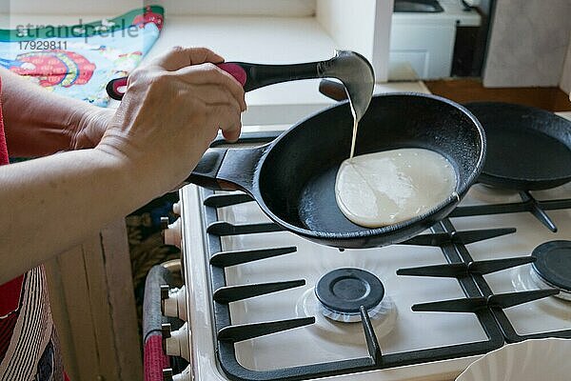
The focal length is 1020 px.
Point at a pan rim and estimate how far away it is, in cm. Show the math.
Position in the image: (383, 229)
Opposite edges: (262, 208), (484, 152)
Size in pixels = √((484 − 262)² + (208 − 152)²) = 229 px
Real size ≈ 22.0 cm
Distance from the camera = focal length × real size ÷ size in pixels = 1020 × 22.0 ÷ 229 = 98.0 cm
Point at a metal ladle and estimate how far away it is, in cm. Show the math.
Position in the image: (278, 73)
Opposite edges: (108, 83), (373, 75)
Size in pixels = √((373 − 108)² + (83 − 75)²) = 265 px
Real size ≈ 27.9 cm
Distance from the camera = focal length × real size ÷ size in pixels = 1020 × 27.9 ÷ 265 = 107.4 cm
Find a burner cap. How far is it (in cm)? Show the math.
Position in the image: (349, 290)
Opposite edges: (315, 290), (383, 290)
Size in pixels = 383 − 315 = 68 px
Real size ≈ 6.9 cm
Distance from the camera = focal length × real size ÷ size in pixels = 1020 × 6.9 ÷ 68 = 103.5 cm
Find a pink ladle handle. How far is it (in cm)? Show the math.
Position in the image: (226, 67)
Opposite edges: (106, 89), (245, 70)
Size in pixels = √((245 − 106)² + (89 − 70)²) = 140 px
Real size ≈ 14.3 cm
Distance from the camera = focal length × real size ÷ size in pixels = 1020 × 14.3 ÷ 140 = 104.2 cm
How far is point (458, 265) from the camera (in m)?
1.049
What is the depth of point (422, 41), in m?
1.468
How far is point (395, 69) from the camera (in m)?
1.500
